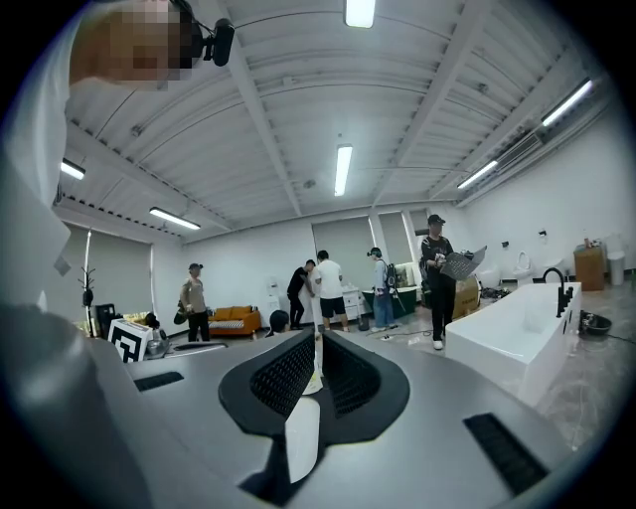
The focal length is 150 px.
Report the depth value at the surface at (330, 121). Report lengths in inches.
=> Somewhere near 56.3 in.
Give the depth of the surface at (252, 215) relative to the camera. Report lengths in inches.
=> It's about 136.5 in away.
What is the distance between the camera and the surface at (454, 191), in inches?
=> 124.4 in, roughly.
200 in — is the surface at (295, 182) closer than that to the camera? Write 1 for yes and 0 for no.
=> 1
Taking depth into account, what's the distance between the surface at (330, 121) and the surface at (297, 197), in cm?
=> Around 177.9 cm.
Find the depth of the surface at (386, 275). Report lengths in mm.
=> About 2468 mm.
